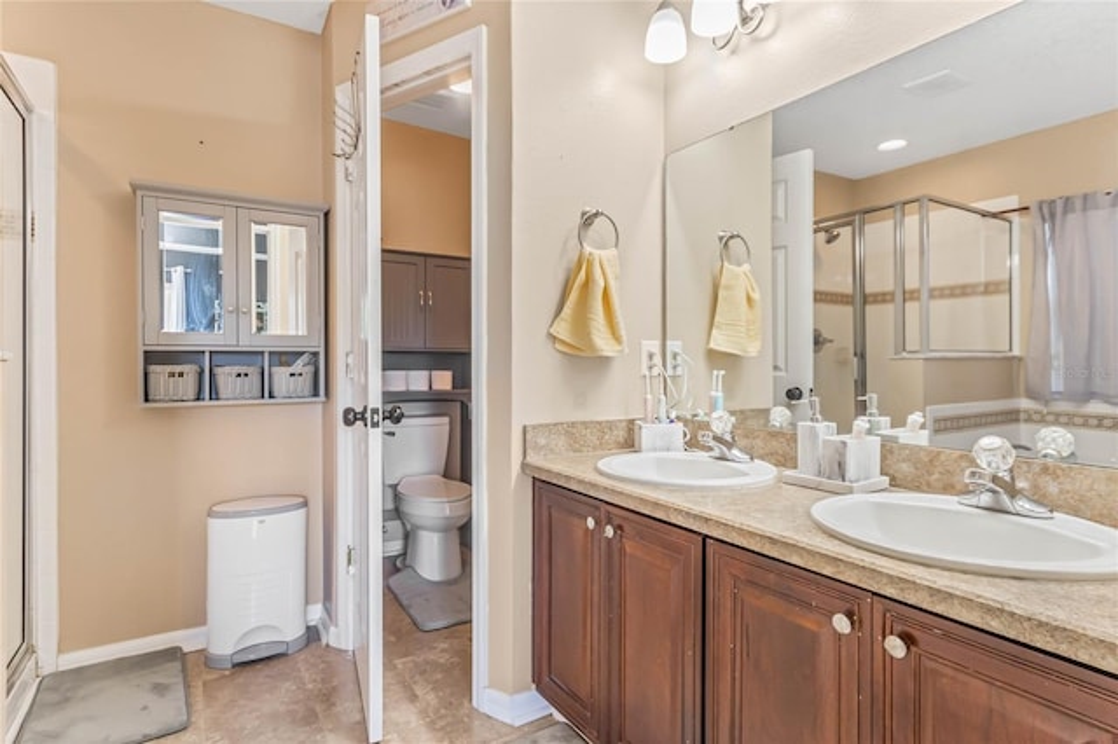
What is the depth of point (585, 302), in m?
1.89
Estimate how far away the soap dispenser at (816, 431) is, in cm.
146.5
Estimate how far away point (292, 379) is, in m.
2.41
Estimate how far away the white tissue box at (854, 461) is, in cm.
137.8
